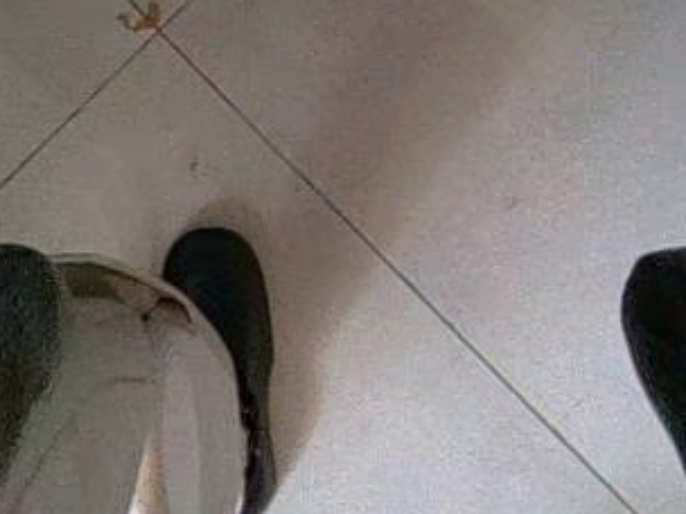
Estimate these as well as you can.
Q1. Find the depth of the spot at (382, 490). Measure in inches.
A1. about 24.7 inches

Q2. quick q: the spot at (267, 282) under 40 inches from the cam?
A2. yes

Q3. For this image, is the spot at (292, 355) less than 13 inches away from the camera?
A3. no

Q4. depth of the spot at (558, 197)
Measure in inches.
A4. about 24.1 inches

